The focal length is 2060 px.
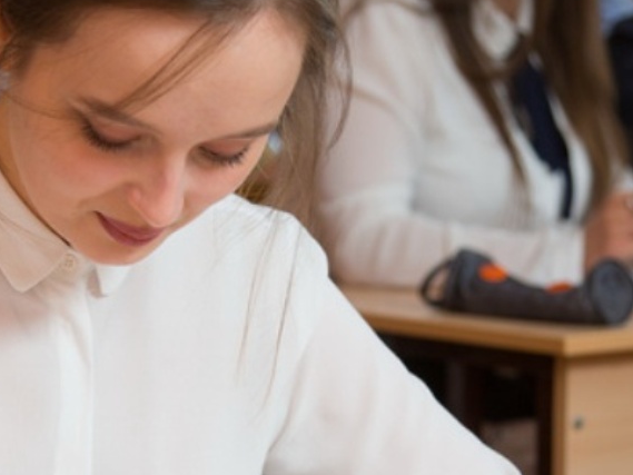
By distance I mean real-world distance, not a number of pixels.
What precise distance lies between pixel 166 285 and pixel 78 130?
9.2 inches

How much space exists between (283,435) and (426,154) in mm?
1580

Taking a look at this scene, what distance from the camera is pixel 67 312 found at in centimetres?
133

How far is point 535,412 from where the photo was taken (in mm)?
2586

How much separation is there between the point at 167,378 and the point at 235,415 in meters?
0.06

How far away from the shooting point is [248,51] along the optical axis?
1.18 meters

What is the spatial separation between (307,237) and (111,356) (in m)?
0.18

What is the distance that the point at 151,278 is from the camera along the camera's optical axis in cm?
139

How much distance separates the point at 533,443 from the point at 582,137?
18.1 inches

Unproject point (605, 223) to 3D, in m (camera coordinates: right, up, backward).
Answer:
(0.38, 0.02, -2.74)

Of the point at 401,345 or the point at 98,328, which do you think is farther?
the point at 401,345

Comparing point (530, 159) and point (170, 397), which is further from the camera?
point (530, 159)

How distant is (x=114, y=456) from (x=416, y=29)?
5.56ft

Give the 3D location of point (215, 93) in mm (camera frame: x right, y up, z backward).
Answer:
(-57, 80, -1158)

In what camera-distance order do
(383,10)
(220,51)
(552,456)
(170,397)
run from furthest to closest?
1. (383,10)
2. (552,456)
3. (170,397)
4. (220,51)

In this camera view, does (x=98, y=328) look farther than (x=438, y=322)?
No

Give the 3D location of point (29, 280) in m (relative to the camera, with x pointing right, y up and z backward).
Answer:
(-0.18, -0.03, -1.30)

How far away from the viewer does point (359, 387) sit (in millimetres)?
1420

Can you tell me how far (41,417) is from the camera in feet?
4.30

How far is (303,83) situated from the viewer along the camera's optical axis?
4.24 ft

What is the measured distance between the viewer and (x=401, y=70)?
9.57ft

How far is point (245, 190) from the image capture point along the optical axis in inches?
61.0

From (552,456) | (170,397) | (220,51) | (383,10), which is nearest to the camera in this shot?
(220,51)
